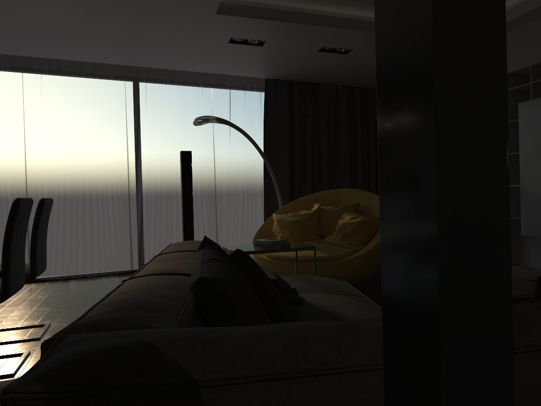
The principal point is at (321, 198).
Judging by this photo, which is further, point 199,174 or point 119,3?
point 199,174

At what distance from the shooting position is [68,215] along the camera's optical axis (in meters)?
5.55

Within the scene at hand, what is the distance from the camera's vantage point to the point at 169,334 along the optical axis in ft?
2.63

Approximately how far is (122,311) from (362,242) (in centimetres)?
354

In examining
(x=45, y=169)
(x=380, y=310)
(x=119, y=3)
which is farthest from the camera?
(x=45, y=169)

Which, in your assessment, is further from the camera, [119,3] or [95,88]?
[95,88]

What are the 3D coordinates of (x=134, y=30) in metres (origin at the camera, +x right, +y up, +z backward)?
(-1.73, 1.55, -4.31)

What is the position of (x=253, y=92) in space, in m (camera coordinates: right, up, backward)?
(-0.97, 1.51, -6.65)

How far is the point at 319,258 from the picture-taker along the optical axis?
4.27 meters

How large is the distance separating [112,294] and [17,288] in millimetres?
1735

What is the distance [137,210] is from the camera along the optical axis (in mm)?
5926

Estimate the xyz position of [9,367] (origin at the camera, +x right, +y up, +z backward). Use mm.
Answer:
(-1786, -964, -2655)

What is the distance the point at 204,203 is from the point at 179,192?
351mm

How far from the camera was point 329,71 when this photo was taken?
19.3 ft

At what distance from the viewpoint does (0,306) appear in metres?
4.22

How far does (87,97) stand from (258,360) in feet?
19.0

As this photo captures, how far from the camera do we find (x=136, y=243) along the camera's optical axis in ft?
19.4

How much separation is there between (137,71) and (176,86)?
0.50m

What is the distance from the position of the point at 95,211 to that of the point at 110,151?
76cm

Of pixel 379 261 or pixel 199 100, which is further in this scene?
pixel 199 100

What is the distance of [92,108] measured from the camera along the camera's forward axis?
225 inches

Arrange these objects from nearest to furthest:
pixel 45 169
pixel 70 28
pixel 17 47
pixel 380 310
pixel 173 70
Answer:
pixel 380 310
pixel 70 28
pixel 17 47
pixel 45 169
pixel 173 70

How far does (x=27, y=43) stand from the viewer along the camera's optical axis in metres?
4.58
